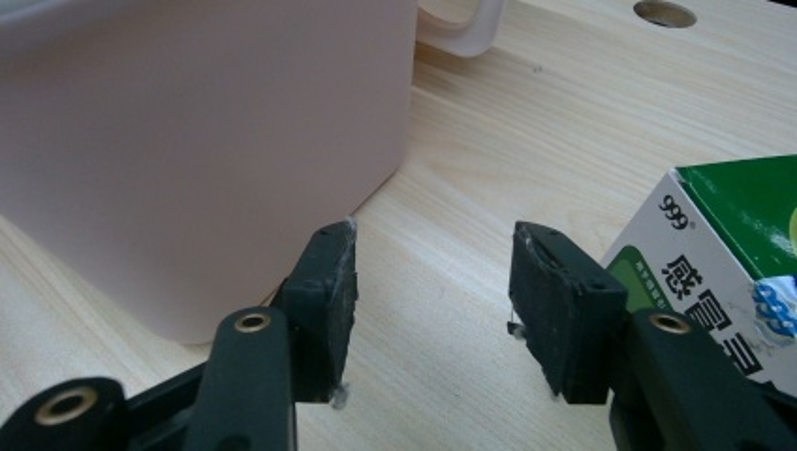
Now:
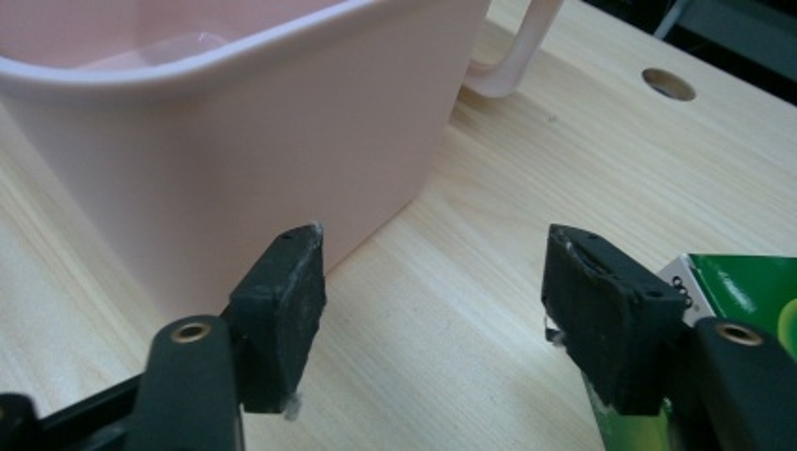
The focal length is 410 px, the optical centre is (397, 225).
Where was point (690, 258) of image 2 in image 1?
[679, 172]
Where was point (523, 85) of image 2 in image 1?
[500, 40]
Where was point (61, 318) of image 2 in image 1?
[50, 336]
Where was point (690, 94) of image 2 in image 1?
[690, 20]
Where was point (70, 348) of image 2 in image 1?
[60, 364]
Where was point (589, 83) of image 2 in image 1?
[575, 27]
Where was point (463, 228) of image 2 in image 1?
[449, 192]
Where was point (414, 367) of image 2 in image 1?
[408, 339]
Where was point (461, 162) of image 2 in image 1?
[443, 127]
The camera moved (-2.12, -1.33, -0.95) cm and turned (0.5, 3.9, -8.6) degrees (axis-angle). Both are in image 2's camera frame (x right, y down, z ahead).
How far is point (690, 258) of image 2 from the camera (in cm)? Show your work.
Match in image 1: (679, 172)
Lens distortion: small
Without the rotation = (679, 172) rotated by (-0.5, -3.9, 8.6) degrees = (644, 217)
Parallax in x = 644 - 690 = -46 px
Pixels from centre = 644 - 397 = 247 px
Depth = (focal length * move right - pixels from centre * move ahead) / parallax = (410 * (-2.12) - 247 * (-0.95)) / (-46) = (-869.2 - (-234.65)) / (-46) = -634.55 / (-46) = 13.8 cm
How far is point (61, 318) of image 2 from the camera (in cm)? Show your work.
Match in image 1: (50, 336)
Lens distortion: small
Without the rotation = (50, 336) rotated by (-0.5, -3.9, 8.6) degrees = (-16, 288)
Parallax in x = -16 - 61 = -77 px
Pixels from centre = -16 - 397 = -413 px
Depth = (focal length * move right - pixels from centre * move ahead) / parallax = (410 * (-2.12) - (-413) * (-0.95)) / (-77) = (-869.2 - 392.35) / (-77) = -1261.55 / (-77) = 16.4 cm
